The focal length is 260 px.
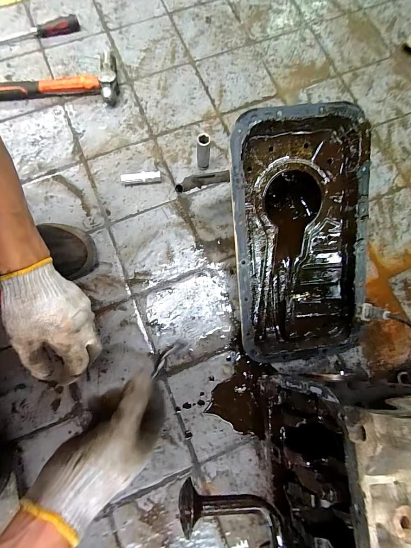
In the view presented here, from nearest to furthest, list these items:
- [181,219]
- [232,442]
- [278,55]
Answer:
[232,442], [181,219], [278,55]

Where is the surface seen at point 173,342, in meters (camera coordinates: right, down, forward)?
(-0.059, 0.125, 0.483)

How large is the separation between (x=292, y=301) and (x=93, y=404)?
13.75 inches

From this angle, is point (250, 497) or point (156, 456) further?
point (156, 456)

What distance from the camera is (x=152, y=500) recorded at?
43.1 centimetres

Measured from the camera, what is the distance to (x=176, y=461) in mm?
443

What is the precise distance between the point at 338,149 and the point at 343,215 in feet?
0.33

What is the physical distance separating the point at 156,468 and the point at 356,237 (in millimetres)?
498

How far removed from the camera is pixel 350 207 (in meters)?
0.41

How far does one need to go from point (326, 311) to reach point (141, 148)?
49.5 centimetres

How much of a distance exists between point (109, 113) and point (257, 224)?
425 mm

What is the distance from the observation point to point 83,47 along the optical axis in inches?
24.19

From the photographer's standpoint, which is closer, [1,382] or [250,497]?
[250,497]

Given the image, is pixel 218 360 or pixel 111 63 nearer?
pixel 218 360

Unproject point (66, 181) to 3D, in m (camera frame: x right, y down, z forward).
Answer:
(-0.286, -0.189, 0.544)

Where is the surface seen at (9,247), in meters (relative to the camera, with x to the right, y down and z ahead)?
(-0.217, -0.030, 0.294)

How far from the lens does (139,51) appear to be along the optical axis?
61.4cm

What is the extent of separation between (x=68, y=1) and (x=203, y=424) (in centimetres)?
98.6

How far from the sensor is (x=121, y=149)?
56.1cm

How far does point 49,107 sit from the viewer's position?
0.57 meters

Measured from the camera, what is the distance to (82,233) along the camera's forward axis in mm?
485

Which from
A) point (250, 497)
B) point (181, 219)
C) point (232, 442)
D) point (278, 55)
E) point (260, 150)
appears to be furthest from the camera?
point (278, 55)

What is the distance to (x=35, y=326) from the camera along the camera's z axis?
0.999ft
